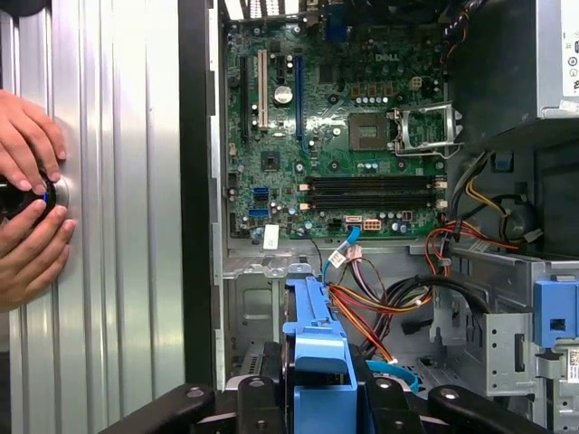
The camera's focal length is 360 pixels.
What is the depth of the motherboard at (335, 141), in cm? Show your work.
True span ~ 22.2 cm
Edge pixels: (335, 34), (335, 236)
Span in the image = 236 - 34 = 202 px
Depth = focal length * true span / span in the image = 360 * 22.2 / 202 = 39.6 cm
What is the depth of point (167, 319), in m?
0.428
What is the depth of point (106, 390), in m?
0.432
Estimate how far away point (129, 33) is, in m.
0.422
